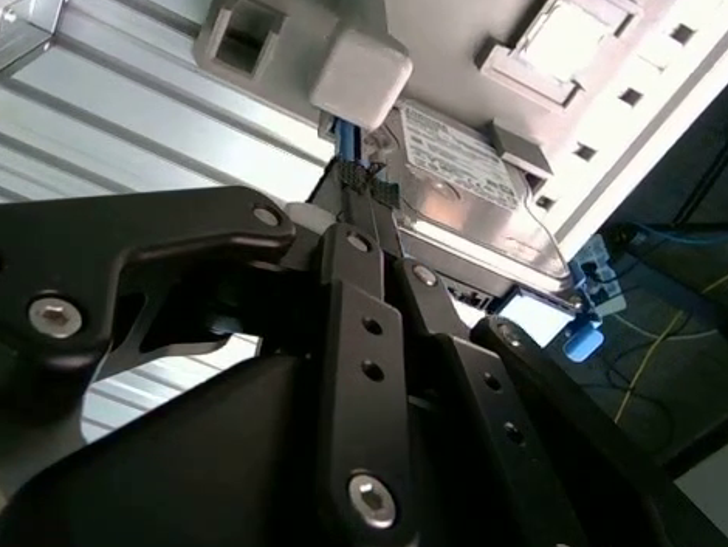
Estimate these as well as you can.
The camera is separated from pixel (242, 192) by 0.12 meters.
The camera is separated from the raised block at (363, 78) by 0.20 meters.
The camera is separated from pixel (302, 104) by 0.35 meters.
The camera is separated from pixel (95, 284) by 0.08 meters.
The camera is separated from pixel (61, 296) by 0.07 meters.
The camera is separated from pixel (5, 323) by 0.06 meters.
